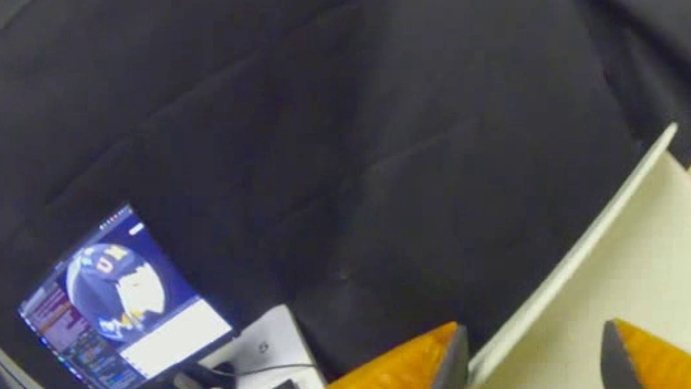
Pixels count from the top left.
> whether the point at <201, 300> is farther from the viewer than the point at <280, 291>
nope
> Estimate the real-world distance between the point at <201, 300> and the point at <298, 111>.
16.6 inches
> At what distance from the camera does the point at <216, 290> appear?
31.7 inches
> What's the z-distance of the point at <250, 197> from the camera?
31.1 inches
> How far is the point at <192, 84> from where the picture was taken?
28.6 inches
